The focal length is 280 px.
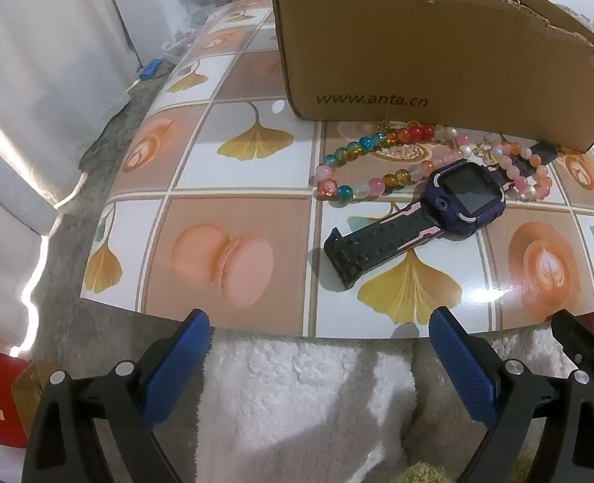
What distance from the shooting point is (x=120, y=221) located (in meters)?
0.16

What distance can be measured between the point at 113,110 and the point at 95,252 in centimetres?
132.4

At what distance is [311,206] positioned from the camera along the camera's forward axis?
145 mm

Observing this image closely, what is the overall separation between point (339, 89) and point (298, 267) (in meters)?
0.11

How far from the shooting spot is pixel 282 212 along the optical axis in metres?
0.15

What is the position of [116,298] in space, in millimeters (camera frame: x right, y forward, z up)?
(-107, 134, -34)

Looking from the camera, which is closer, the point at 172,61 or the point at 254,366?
the point at 254,366

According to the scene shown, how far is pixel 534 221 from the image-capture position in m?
0.12

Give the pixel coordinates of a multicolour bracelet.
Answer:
[373, 163]

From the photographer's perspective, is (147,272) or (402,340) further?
(147,272)

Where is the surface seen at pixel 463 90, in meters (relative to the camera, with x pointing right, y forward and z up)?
(0.102, 0.129, 0.094)

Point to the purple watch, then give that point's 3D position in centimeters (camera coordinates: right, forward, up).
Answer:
(463, 194), at (8.4, 12.0, 2.4)

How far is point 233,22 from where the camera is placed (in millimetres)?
310

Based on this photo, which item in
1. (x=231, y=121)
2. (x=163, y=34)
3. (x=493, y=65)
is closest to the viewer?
(x=493, y=65)

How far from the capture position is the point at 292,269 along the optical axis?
13.0 centimetres

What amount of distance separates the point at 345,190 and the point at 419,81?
8.3 centimetres

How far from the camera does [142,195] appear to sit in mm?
167

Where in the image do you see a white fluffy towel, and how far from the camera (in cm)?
[290, 418], 11.5 cm

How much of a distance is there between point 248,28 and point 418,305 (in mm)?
380

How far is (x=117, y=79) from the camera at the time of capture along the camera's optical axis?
38.80 inches

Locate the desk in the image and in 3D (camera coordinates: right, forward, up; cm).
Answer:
[237,201], at (-3.4, 15.4, 2.3)

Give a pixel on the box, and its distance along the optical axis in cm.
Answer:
[443, 53], 10.9 cm
